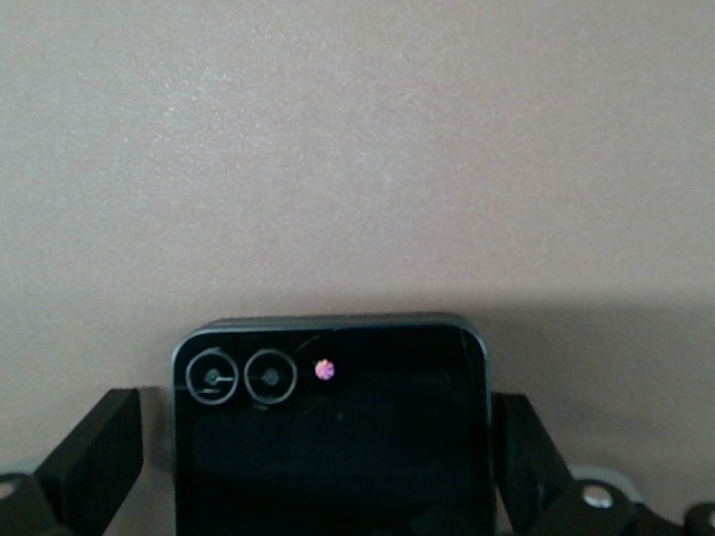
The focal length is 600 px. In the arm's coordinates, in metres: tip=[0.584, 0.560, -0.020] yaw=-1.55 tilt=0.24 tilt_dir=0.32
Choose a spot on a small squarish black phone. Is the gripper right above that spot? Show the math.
Small squarish black phone: pixel (331, 437)
Spot straight below the gripper: (323, 407)
Error right in the picture ≈ 0.006 m
Error up in the picture ≈ 0.001 m
Picture right, in the arm's axes = (cos(yaw), sin(yaw)) = (cos(-1.55), sin(-1.55)) = (0.021, -1.000)
Picture up, in the arm's axes = (-sin(yaw), cos(yaw)) = (1.000, 0.021)
Move = error right × picture right + error up × picture up = 0.006 × (0.021, -1.000) + 0.001 × (1.000, 0.021) = (0.001, -0.006) m
Goal = tip + move = (0.584, 0.560) + (0.001, -0.006) = (0.585, 0.554) m
Distance to move = √(0.001² + (-0.006)²) = 0.006 m
Lined up (within 0.02 m)? 0.006 < 0.02, so yes
